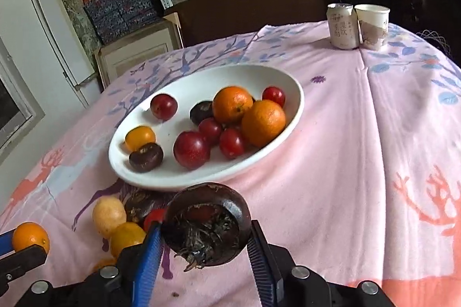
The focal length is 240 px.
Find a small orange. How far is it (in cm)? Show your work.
Pixel: (263, 121)
Opposite edges: (247, 140), (279, 104)
Span in pixels = √((279 − 247)² + (140 − 104)²) = 48 px
Physical span ≈ 4.7 cm
Distance from the camera = focal length × physical span ÷ span in pixels = 240 × 4.7 ÷ 48 = 23.5 cm
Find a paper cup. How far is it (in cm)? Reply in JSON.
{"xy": [372, 17], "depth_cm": 29.7}
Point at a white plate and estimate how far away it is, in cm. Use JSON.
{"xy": [200, 85], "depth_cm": 38.4}
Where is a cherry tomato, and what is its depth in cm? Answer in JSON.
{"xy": [274, 94], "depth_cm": 26.6}
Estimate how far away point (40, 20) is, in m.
1.030
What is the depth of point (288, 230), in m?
0.178
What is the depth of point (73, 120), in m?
1.377
